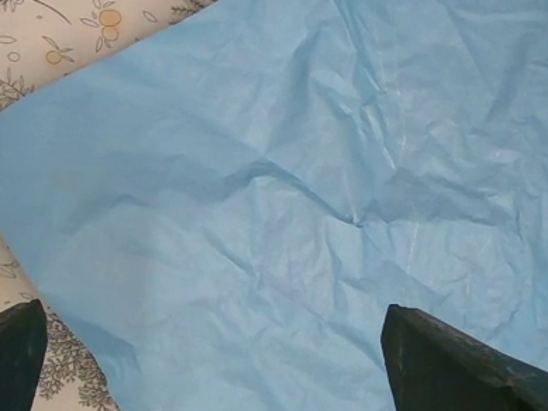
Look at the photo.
the point at (21, 31) vs the point at (476, 182) nearer ... point at (21, 31)
direct distance the point at (476, 182)–the point at (21, 31) (millimeters) ... 301
nearer of the point at (107, 382) and the point at (485, 199) ... point at (107, 382)
